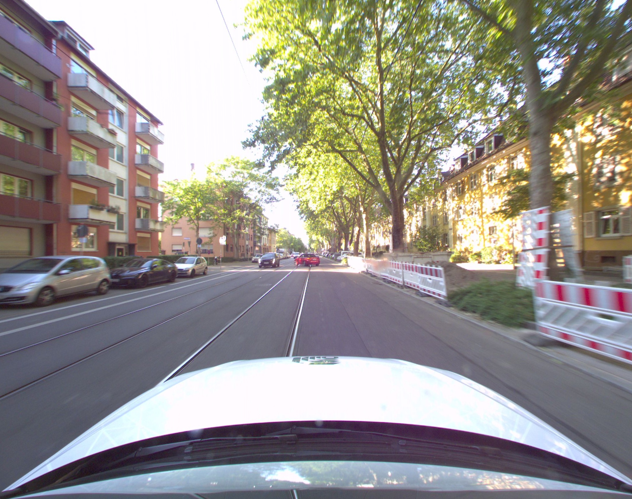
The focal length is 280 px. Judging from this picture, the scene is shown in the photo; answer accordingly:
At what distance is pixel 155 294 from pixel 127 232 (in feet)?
50.9

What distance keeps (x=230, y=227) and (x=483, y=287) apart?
43946mm

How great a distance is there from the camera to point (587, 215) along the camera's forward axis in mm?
17998

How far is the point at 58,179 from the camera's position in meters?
16.2

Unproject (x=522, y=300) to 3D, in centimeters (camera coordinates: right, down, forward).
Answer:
(435, 106, 603)

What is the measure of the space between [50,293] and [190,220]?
114 ft

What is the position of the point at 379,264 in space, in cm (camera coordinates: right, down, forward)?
(362, 88, 1643)

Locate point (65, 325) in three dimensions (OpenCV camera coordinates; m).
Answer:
(-5.43, 1.62, 6.03)

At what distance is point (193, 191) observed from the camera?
36840 mm

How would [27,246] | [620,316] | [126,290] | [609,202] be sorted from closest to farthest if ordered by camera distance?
[620,316] < [126,290] < [27,246] < [609,202]

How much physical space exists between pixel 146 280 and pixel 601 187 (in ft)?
86.1

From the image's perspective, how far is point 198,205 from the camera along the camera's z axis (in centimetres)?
3954

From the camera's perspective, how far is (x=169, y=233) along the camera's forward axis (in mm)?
48248

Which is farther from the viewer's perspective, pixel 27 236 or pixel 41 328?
pixel 27 236

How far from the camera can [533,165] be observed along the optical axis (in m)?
7.60

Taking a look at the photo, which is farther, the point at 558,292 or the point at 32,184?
the point at 32,184

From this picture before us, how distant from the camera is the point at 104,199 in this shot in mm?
20526

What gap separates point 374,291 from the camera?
11283mm

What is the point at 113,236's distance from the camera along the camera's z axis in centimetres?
2166

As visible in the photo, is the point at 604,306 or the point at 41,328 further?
the point at 41,328

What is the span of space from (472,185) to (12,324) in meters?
35.3

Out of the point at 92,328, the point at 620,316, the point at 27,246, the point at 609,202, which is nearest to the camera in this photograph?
the point at 620,316

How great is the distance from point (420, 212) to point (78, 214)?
43.7 m
